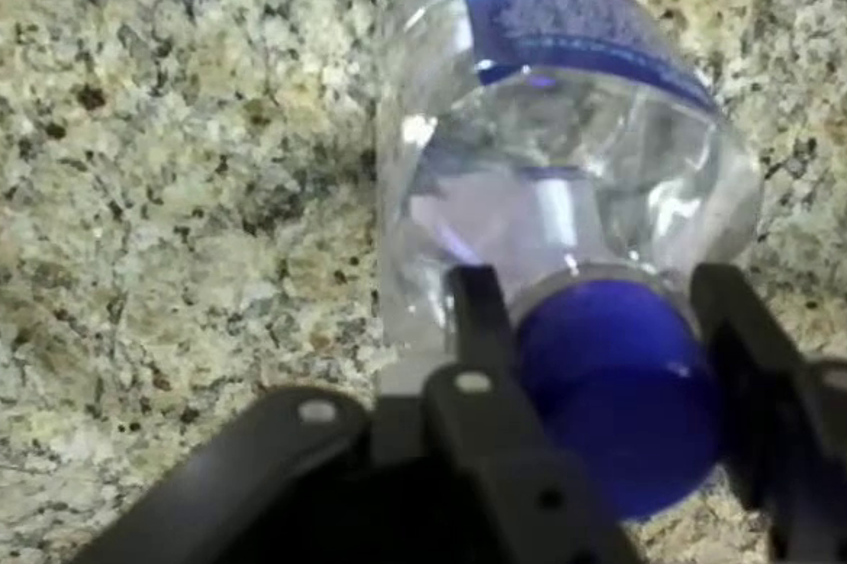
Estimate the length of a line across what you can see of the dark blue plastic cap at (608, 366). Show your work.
True size: about 3.3 cm
Edge pixels: (562, 289), (687, 495)
Size in pixels = sqrt((687 - 562)^2 + (495 - 289)^2) = 241 px
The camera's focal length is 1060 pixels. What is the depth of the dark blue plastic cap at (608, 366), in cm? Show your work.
Distance from the camera = focal length * true size / size in pixels = 1060 * 3.3 / 241 = 14.5 cm
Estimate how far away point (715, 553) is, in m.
0.387
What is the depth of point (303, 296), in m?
0.334
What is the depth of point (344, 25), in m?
0.300
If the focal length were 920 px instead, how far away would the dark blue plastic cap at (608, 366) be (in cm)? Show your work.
Distance from the camera = focal length * true size / size in pixels = 920 * 3.3 / 241 = 12.6 cm
